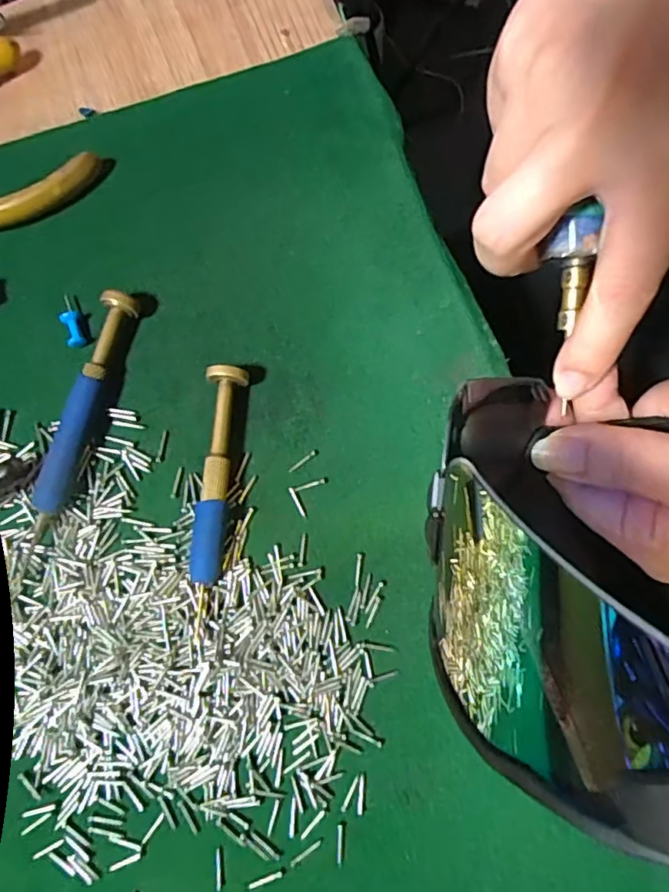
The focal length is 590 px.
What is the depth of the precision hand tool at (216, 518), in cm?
21.4
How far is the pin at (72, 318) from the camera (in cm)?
23.3
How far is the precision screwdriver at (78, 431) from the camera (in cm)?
22.2
